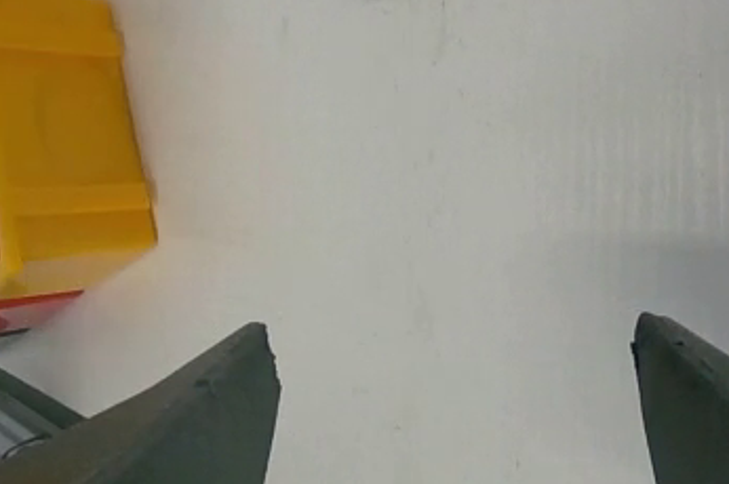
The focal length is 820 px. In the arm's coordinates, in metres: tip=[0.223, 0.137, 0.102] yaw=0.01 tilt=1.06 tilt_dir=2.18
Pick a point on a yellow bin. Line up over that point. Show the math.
Yellow bin: pixel (55, 169)
Going straight down, the gripper lands at: (711, 286)
Offset right in the image ≈ -0.334 m
Offset up in the image ≈ 0.033 m
Image right, in the arm's axes = (cos(yaw), sin(yaw)) = (cos(0.01), sin(0.01)) = (1.000, 0.010)
Image up, in the arm's axes = (-sin(yaw), cos(yaw)) = (-0.010, 1.000)
Move = offset right · image right + offset up · image up = -0.334 · (1.000, 0.010) + 0.033 · (-0.010, 1.000) = (-0.334, 0.030) m
Goal = tip + move = (0.223, 0.137) + (-0.334, 0.030) = (-0.111, 0.167) m
Length of the move = √((-0.334)² + 0.030²) = 0.335 m
Lined up already (within 0.02 m)? 0.335 ≥ 0.02, so no
